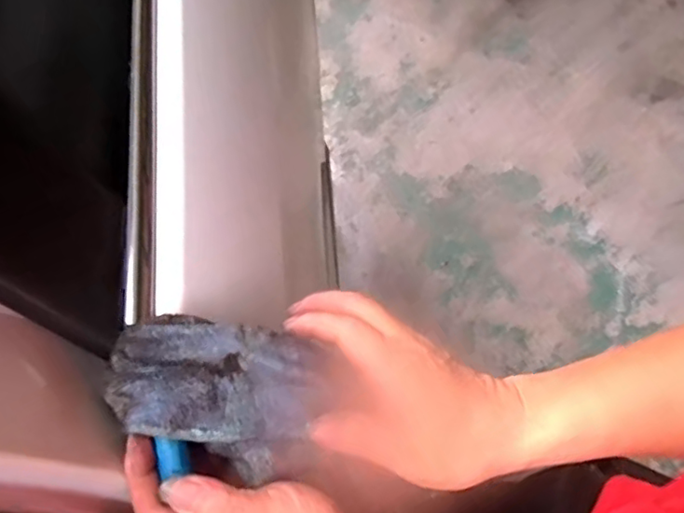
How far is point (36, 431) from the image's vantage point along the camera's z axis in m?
0.279

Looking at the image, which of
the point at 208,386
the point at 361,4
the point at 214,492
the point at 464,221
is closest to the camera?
the point at 214,492

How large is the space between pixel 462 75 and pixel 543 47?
0.253m

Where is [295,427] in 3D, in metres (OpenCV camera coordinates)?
(-0.025, 0.094, 0.338)

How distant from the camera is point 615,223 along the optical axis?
155.8 centimetres

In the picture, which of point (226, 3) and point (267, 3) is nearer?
point (226, 3)

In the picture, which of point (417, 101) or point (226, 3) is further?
point (417, 101)

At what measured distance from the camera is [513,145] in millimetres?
1680

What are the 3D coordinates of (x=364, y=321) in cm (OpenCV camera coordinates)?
(1.3, 3.8, 35.8)

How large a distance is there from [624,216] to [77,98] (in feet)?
4.880

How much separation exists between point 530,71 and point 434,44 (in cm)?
28.5

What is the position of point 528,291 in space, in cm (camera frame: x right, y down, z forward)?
(45.6, 8.5, 150.1)

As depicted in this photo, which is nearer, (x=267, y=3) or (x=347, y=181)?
(x=267, y=3)

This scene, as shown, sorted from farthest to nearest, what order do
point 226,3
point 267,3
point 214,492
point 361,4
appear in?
point 361,4
point 267,3
point 226,3
point 214,492

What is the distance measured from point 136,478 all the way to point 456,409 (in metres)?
0.170

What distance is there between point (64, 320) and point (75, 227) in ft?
0.168

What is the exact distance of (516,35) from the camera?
177.5cm

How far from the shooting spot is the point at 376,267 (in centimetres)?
161.6

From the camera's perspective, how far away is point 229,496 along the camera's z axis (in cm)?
30.0

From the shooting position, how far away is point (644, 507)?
0.501m

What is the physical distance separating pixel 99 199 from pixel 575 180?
146.4 centimetres

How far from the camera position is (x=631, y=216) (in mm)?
1564

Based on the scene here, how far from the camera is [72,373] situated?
0.322m
